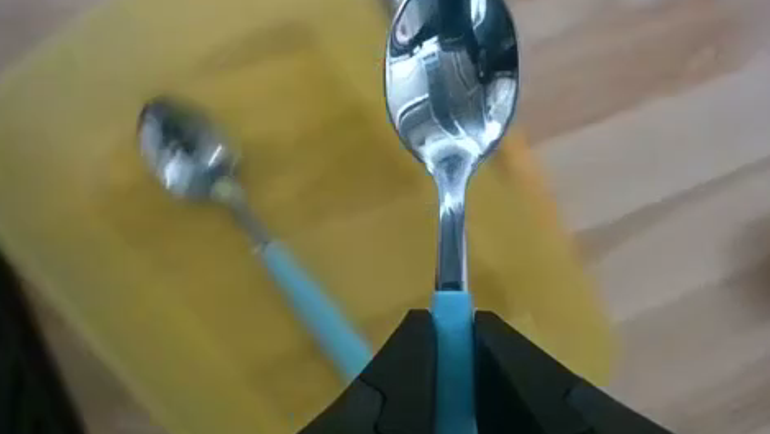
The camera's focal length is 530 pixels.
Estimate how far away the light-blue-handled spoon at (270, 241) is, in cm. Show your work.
True size ≈ 12.7 cm
Opposite edges: (145, 108), (365, 342)
Size in the image = sqrt((365 - 145)^2 + (342 - 108)^2) = 321 px
Distance = focal length * true size / size in the image = 530 * 12.7 / 321 = 21.0 cm
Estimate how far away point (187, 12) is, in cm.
21.2
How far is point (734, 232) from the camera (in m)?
0.25
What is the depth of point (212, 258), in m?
0.22
